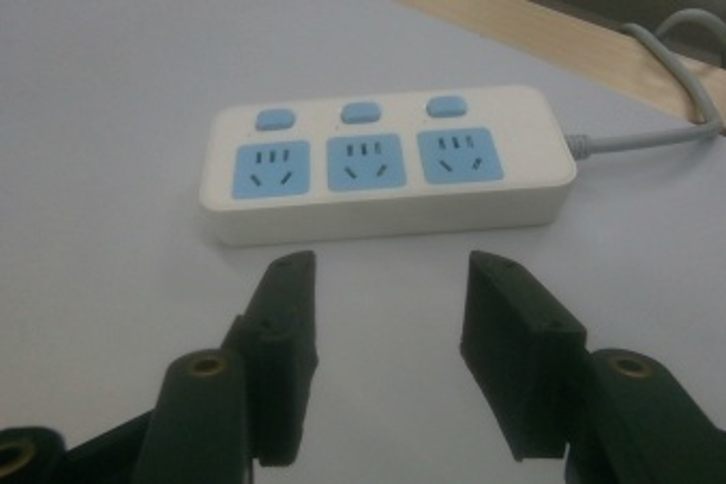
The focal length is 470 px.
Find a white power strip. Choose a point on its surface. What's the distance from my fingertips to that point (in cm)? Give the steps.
Where the fingertips would meet: pixel (387, 284), depth: about 11.2 cm
White power strip: pixel (384, 161), depth: about 20.9 cm
Forward = object depth - fingertip depth = 20.9 - 11.2 = 9.7 cm
Right of the fingertips: about 0.6 cm
Down from the fingertips: about -4.9 cm
Total distance = sqrt(forward^2 + right^2 + down^2) = sqrt(9.7^2 + 0.6^2 + (-4.9)^2) = 10.9 cm
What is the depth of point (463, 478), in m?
0.16
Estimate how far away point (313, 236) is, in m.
0.22
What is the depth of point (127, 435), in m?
0.06
